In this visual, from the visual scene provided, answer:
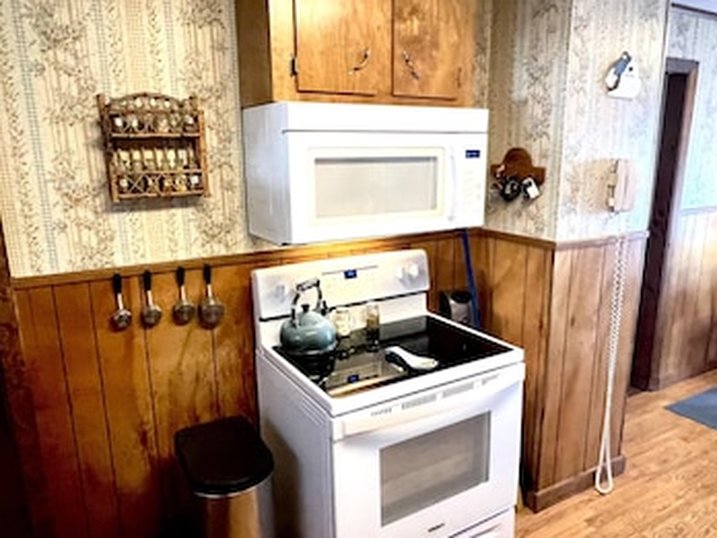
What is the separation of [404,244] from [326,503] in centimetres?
113

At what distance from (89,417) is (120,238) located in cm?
60

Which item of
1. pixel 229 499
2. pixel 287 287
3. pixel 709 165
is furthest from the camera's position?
pixel 709 165

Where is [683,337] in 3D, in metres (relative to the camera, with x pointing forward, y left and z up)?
(3.57, -2.19, -0.46)

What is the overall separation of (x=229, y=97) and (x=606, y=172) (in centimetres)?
151

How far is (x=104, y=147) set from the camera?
170 cm

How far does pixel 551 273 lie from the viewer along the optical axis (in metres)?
2.16

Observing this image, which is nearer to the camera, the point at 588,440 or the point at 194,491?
the point at 194,491

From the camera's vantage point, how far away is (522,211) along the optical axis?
90.0 inches

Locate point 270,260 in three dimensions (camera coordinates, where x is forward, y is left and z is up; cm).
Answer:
(200, 32, 3)

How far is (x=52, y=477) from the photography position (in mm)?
1772

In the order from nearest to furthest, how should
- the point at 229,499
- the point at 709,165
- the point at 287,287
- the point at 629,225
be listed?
the point at 229,499 → the point at 287,287 → the point at 629,225 → the point at 709,165

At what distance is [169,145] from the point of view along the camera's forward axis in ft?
5.76

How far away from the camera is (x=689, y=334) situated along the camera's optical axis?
3606 millimetres

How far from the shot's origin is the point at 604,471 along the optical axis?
99.7 inches

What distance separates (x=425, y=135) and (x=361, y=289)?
66 centimetres

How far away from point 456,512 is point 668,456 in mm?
1618

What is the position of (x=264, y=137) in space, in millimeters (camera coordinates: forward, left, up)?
(1700, 291, 412)

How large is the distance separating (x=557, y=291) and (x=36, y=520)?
6.73 ft

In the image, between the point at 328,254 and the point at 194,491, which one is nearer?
the point at 194,491

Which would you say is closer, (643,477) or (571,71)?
(571,71)

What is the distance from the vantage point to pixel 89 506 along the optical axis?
1.85 meters

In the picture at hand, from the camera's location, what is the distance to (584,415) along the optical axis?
2.42 meters
